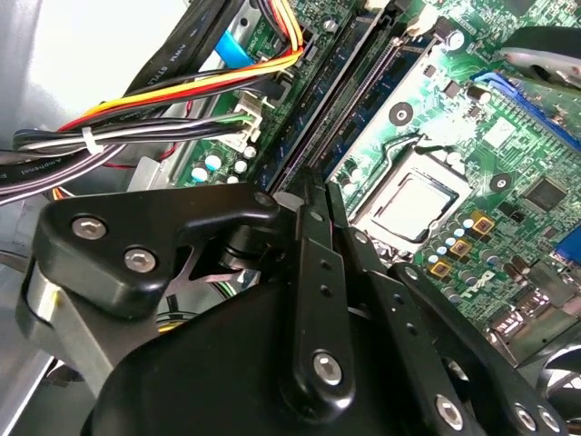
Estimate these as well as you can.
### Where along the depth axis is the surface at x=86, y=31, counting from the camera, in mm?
168 mm

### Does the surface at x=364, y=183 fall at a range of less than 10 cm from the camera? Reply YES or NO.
NO

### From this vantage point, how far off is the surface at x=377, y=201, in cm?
19.6 cm

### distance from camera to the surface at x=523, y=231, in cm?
22.0 cm

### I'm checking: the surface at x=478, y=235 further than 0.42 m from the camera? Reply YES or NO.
NO

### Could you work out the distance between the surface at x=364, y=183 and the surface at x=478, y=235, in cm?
8.5 cm

